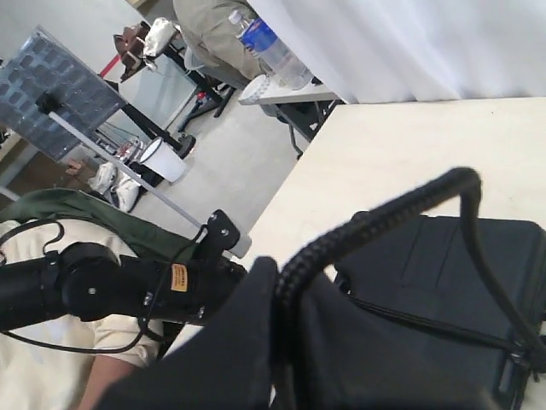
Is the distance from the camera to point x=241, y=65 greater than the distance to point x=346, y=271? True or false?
True

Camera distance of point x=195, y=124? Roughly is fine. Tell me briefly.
About 445 centimeters.

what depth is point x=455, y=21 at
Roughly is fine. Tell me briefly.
About 51 centimeters from the camera.

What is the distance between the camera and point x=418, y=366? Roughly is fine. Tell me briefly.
Roughly 6 centimeters.

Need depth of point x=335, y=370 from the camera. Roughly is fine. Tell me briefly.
Maybe 6 centimeters.

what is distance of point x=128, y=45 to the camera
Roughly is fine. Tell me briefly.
Estimated at 396 centimeters.

